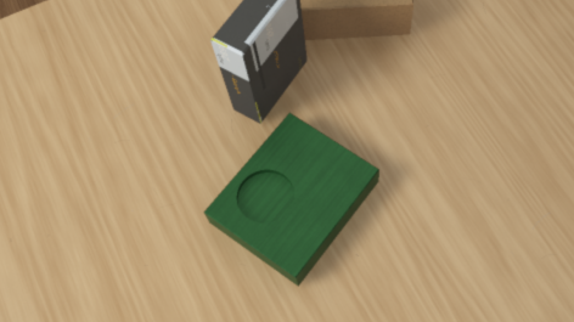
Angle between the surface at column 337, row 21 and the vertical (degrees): 0
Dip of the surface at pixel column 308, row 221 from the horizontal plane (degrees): 0
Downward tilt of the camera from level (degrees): 63
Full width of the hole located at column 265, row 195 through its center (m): 0.03
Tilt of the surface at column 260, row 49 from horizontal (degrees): 90
